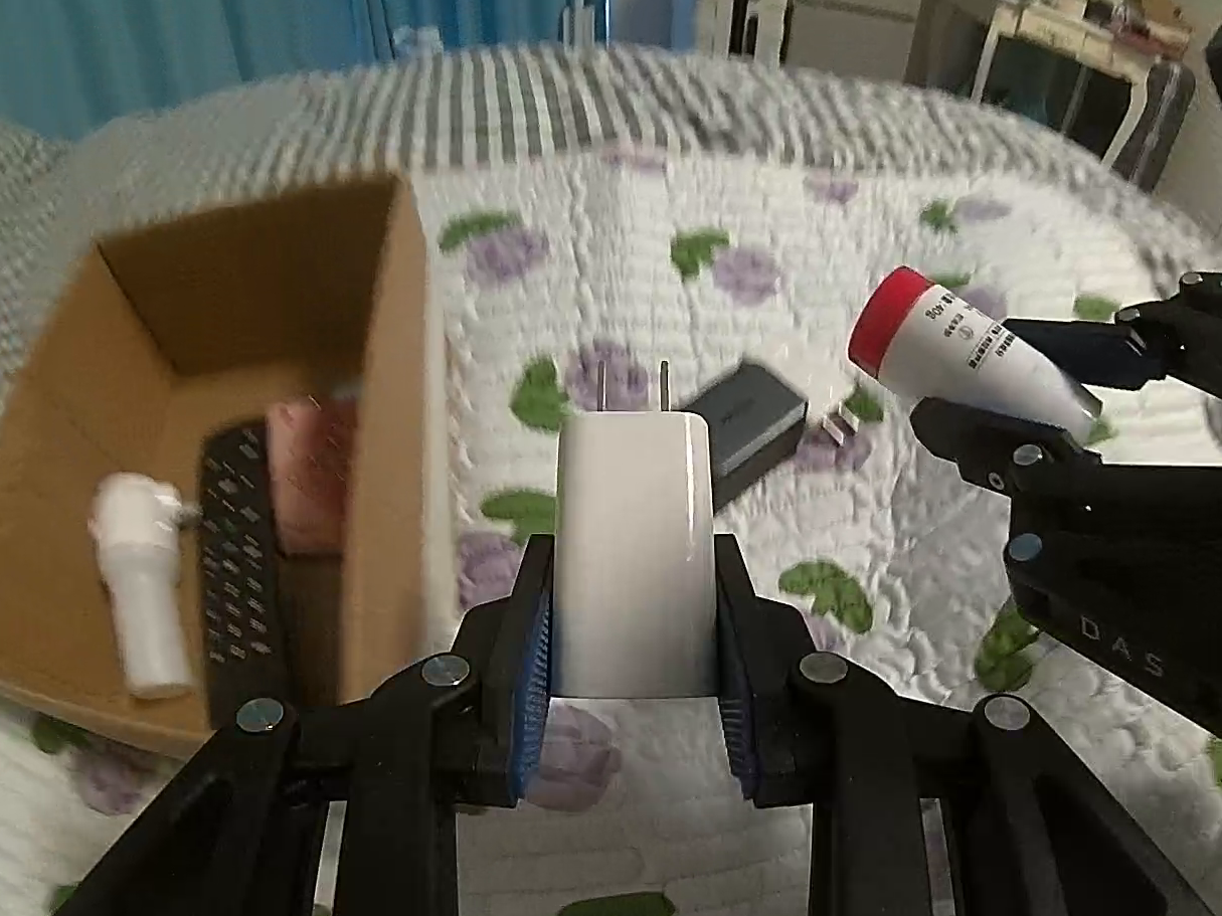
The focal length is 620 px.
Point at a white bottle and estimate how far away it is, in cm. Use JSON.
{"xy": [139, 584], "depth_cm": 19.0}
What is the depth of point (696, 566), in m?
0.094
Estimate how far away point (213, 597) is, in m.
0.206
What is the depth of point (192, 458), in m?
0.263
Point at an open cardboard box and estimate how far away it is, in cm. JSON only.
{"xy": [391, 412], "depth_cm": 17.6}
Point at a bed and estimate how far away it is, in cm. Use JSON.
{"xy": [903, 512], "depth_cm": 27.0}
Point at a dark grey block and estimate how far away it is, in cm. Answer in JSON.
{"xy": [743, 417], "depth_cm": 27.4}
